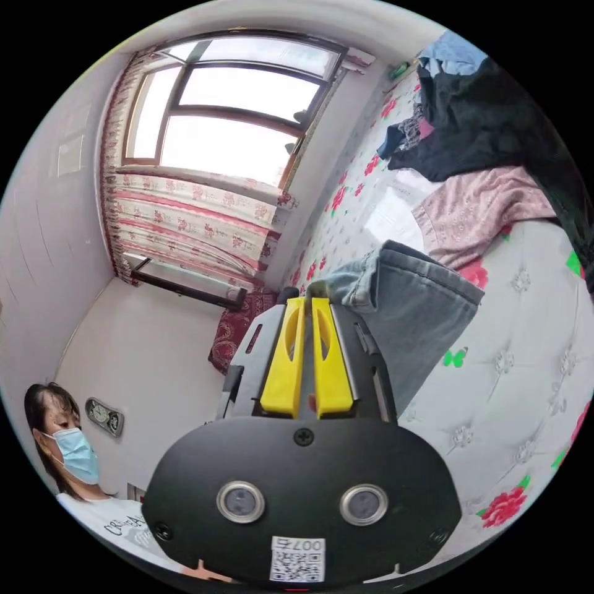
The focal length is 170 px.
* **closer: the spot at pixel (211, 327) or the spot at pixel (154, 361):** spot at pixel (154, 361)
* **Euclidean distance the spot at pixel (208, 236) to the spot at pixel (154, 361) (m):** 1.6
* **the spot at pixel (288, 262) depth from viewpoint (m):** 2.0
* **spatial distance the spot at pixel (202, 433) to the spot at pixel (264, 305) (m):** 2.1
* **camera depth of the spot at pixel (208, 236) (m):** 1.7
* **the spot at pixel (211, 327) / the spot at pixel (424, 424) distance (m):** 2.5
